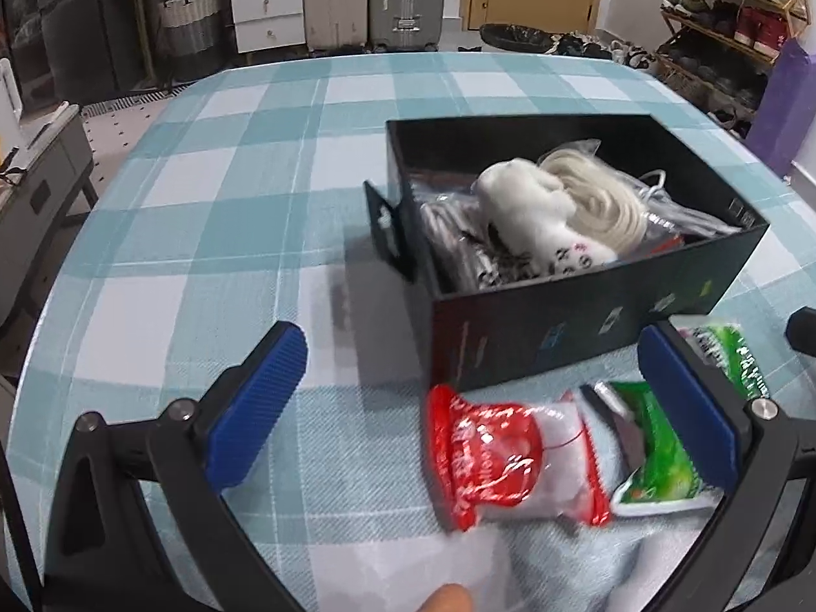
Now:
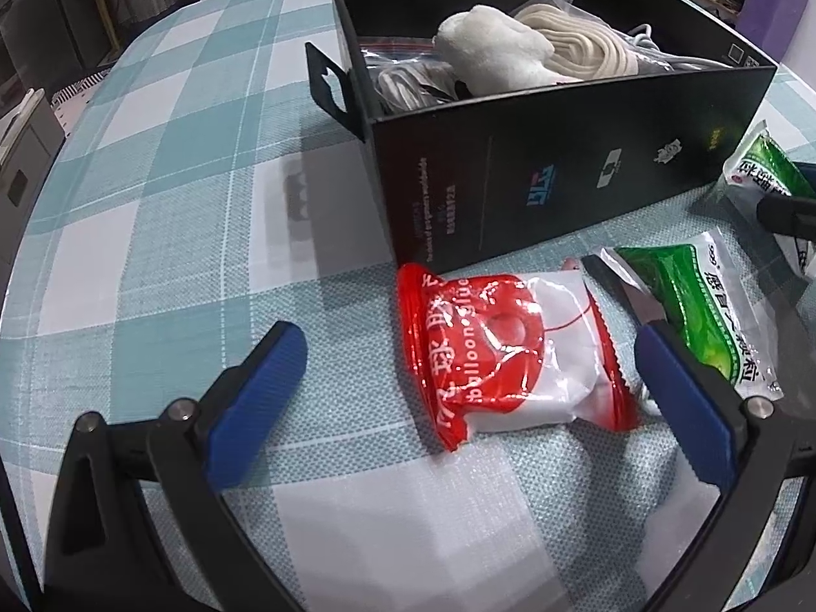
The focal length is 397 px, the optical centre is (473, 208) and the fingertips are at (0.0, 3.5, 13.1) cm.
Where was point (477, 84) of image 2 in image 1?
[508, 235]
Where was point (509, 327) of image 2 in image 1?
[517, 445]
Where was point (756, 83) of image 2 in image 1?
[747, 242]
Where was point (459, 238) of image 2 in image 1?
[483, 369]
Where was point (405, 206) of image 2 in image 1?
[445, 350]
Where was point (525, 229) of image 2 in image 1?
[536, 363]
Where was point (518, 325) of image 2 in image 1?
[524, 443]
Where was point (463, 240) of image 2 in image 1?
[485, 370]
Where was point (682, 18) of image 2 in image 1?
[694, 168]
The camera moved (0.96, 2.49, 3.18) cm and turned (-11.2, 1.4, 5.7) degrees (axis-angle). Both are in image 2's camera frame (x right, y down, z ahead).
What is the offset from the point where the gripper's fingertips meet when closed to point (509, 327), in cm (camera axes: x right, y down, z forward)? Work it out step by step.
Match in image 1: (517, 445)
Lens distortion: too large to triangulate
Depth ≈ 11.0 cm
Right of the camera = (x - centre x) * depth / focal length = (509 - 473) * 11.0 / 397 = 1.0 cm
Down from the camera = (y - centre y) * depth / focal length = (327 - 208) * 11.0 / 397 = 3.3 cm
From the fingertips = (right, down, depth) - fingertips = (1.0, 3.3, 11.0) - (0.0, 3.5, 13.1) = (1.0, -0.2, -2.1) cm
If I closed now, would that point be between the fingertips? yes
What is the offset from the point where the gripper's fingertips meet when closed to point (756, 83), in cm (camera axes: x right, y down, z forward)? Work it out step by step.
Match in image 1: (747, 242)
Lens distortion: too large to triangulate
Depth ≈ 13.5 cm
Right of the camera ≈ 12.4 cm
Down from the camera ≈ -5.5 cm
From the fingertips = (right, down, depth) - fingertips = (12.4, -5.5, 13.5) - (0.0, 3.5, 13.1) = (12.4, -9.0, 0.4) cm
If I closed now, would that point be between the fingertips? no
